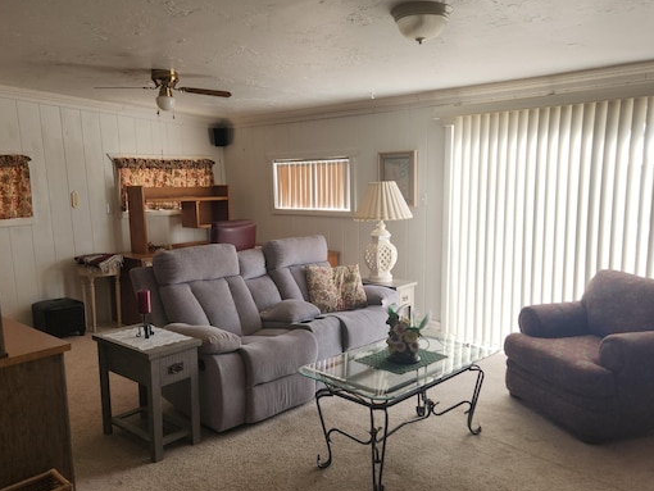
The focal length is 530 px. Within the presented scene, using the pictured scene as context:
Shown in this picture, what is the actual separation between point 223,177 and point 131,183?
143 centimetres

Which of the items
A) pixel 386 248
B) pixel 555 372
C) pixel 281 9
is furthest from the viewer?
pixel 386 248

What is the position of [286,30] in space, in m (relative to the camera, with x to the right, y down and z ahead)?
(-0.22, -1.17, 2.90)

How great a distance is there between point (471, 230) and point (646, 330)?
73.3 inches

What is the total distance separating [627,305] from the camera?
3403 mm

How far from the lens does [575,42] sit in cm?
320

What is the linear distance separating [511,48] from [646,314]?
72.2 inches

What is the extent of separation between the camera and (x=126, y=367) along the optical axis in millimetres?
2914

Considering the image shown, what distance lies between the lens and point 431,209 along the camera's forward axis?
5.10 metres

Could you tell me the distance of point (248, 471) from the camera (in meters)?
2.68

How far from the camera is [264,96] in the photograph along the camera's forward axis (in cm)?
504

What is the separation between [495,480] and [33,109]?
4902mm

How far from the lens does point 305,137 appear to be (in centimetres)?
603

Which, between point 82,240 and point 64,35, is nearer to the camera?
point 64,35

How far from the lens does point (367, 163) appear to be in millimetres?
5522

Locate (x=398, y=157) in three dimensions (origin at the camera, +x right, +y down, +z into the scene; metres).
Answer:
(0.70, -0.87, 5.25)

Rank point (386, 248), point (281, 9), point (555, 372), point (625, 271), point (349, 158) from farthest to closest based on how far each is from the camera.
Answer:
point (349, 158) → point (386, 248) → point (625, 271) → point (555, 372) → point (281, 9)

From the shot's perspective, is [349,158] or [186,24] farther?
[349,158]

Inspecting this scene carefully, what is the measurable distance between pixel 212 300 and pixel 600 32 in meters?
2.86

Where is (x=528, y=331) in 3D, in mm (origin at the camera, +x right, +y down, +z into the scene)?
(1382, 590, 3629)

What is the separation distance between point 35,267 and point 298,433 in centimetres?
340

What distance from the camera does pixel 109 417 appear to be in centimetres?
312

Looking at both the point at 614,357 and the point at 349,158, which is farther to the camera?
the point at 349,158
